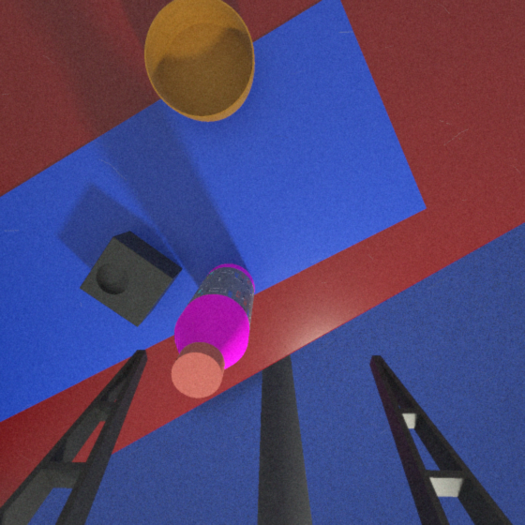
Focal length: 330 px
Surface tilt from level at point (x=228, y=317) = 66 degrees
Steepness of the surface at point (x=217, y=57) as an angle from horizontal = 0 degrees
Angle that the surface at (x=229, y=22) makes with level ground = 83 degrees
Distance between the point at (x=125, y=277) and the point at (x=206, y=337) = 152 mm
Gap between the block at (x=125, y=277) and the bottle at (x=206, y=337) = 26 mm
